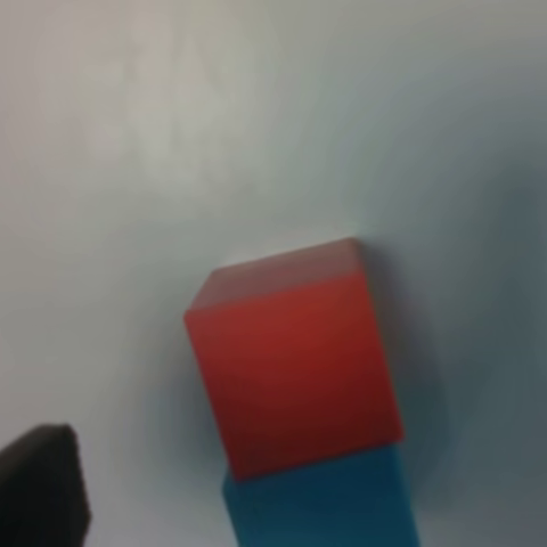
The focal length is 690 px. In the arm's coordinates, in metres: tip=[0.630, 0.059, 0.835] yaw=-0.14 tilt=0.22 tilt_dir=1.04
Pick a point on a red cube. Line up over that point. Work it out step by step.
Red cube: at (283, 327)
Where the gripper would land: (328, 364)
Gap right in the picture ≈ -0.010 m
Gap up in the picture ≈ 0.009 m
Picture right, in the arm's axes = (cos(yaw), sin(yaw)) = (cos(-0.14), sin(-0.14)) = (0.990, -0.140)
Picture up, in the arm's axes = (-sin(yaw), cos(yaw)) = (0.140, 0.990)
Move = gap right × picture right + gap up × picture up = -0.010 × (0.990, -0.140) + 0.009 × (0.140, 0.990) = (-0.009, 0.010) m
Goal = tip + move = (0.630, 0.059) + (-0.009, 0.010) = (0.621, 0.069) m
Distance to move = √((-0.009)² + 0.010²) = 0.013 m
Lined up to begin with (within 0.02 m)? 0.013 < 0.02, so yes
